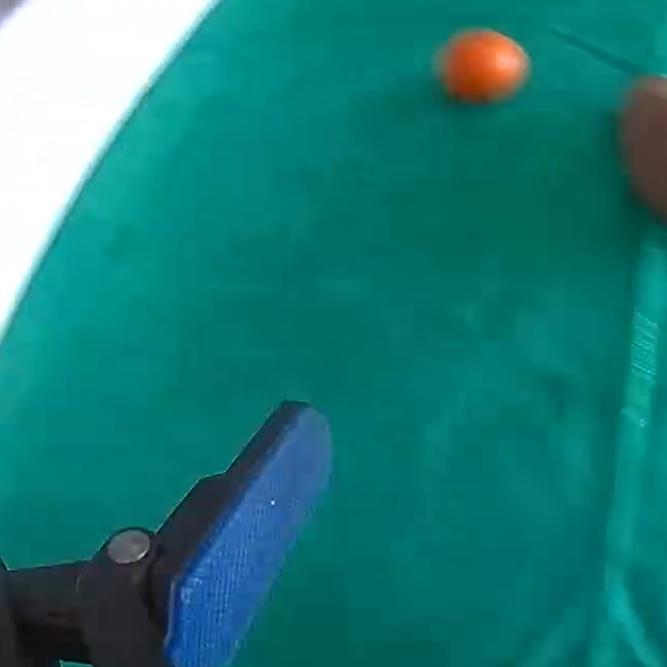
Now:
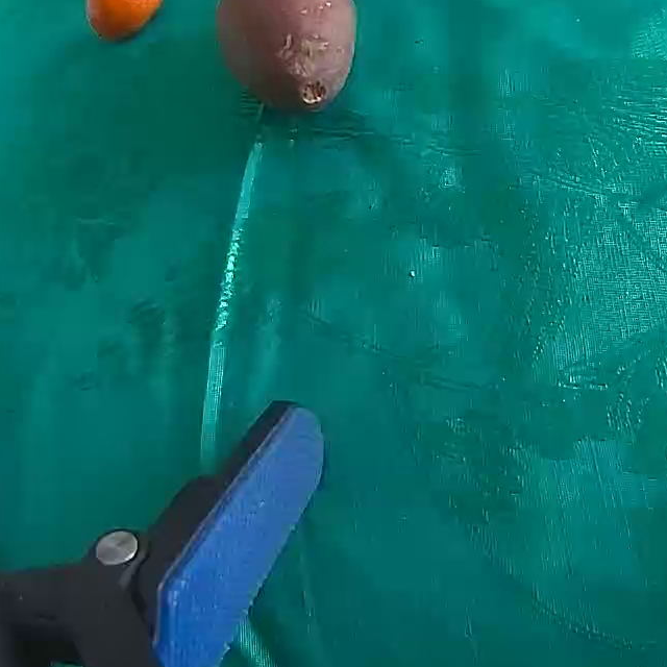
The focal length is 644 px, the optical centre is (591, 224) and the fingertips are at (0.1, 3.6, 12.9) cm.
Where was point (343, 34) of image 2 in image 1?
out of view
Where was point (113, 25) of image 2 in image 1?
[476, 91]
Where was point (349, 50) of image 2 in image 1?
out of view
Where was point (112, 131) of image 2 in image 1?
[483, 199]
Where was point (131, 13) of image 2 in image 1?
[497, 84]
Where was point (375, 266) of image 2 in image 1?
out of view
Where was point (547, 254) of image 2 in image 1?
out of view
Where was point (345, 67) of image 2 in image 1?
out of view
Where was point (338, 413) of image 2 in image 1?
out of view
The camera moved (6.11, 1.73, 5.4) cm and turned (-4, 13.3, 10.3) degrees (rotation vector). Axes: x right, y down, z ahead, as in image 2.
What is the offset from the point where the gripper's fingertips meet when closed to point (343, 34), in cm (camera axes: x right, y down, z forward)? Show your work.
Same point in image 1: out of view, so can't triangulate
Estimated depth: about 14.9 cm
Right of the camera: about -6.3 cm
Down from the camera: about -4.8 cm
From the fingertips = (right, down, depth) - fingertips = (-6.3, -4.8, 14.9) - (0.1, 3.6, 12.9) = (-6.4, -8.4, 2.0) cm
Between the fingers? no
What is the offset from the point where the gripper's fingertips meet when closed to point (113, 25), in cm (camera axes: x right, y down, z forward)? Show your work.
Same point in image 1: (476, 91)
Lens distortion: too large to triangulate
Estimated depth: about 18.4 cm
Right of the camera: about -18.0 cm
Down from the camera: about -7.5 cm
From the fingertips = (right, down, depth) - fingertips = (-18.0, -7.5, 18.4) - (0.1, 3.6, 12.9) = (-18.1, -11.1, 5.5) cm
Between the fingers? no
